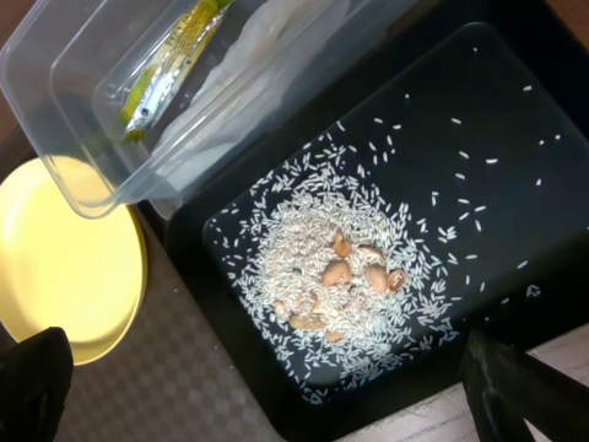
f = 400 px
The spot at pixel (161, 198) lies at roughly 30.9 cm from the camera.
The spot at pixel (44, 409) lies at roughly 8.1 cm from the camera.
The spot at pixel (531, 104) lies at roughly 25.3 cm from the camera.
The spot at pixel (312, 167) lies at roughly 28.9 cm from the camera.
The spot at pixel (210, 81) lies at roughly 28.0 cm from the camera.
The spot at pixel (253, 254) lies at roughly 30.6 cm from the camera.
